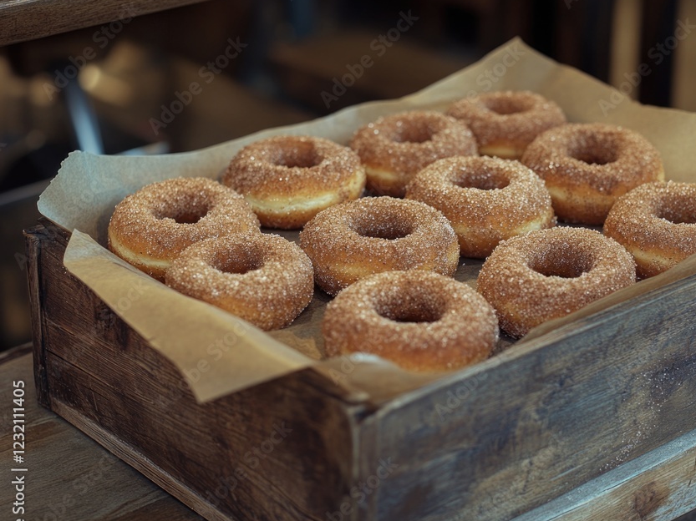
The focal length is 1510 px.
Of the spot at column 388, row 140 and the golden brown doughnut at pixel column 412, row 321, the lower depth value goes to the golden brown doughnut at pixel column 412, row 321.
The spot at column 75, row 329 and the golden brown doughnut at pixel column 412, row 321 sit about 17.9 centimetres from each other.
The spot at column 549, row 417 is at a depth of 70.9 centimetres.
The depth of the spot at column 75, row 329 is 79.8 centimetres.
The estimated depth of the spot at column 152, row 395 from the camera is 75.6 centimetres.
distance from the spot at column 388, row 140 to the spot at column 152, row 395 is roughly 28.0 centimetres
